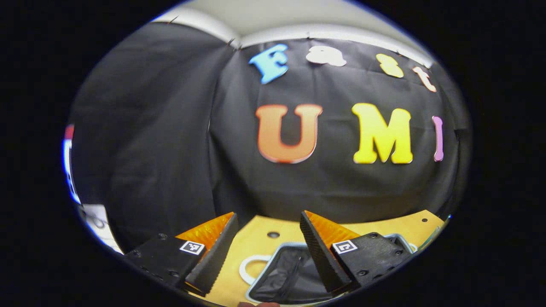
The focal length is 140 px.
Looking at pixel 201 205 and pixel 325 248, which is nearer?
pixel 325 248

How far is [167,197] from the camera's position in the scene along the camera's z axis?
0.449 metres

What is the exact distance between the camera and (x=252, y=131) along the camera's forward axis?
605mm

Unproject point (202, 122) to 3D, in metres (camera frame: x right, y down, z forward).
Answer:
(-0.333, -0.187, 0.586)

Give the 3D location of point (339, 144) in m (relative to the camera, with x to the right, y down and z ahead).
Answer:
(0.277, -0.052, 0.503)

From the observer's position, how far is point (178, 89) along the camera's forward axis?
0.466m

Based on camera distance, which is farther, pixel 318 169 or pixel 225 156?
pixel 225 156

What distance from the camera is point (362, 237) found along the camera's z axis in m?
0.062

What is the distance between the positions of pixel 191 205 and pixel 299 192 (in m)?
0.511

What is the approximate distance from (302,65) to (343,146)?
0.498m

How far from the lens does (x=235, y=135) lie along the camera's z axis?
1.988ft

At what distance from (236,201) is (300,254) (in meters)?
0.433

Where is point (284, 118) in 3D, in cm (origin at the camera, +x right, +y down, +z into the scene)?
(5.8, -18.5, 56.8)

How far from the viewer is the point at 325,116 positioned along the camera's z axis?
51.9 cm

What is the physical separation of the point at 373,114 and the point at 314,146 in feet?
1.088

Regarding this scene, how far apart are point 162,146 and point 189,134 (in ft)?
0.467

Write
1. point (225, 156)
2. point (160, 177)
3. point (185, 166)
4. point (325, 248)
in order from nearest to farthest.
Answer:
point (325, 248), point (160, 177), point (185, 166), point (225, 156)

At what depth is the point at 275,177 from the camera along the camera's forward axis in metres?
0.577

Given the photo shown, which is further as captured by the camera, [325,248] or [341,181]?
[341,181]

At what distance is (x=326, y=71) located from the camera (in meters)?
0.507

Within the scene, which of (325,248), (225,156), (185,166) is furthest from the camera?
(225,156)

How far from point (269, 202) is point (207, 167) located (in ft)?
1.150

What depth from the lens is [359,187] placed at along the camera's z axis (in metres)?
0.473
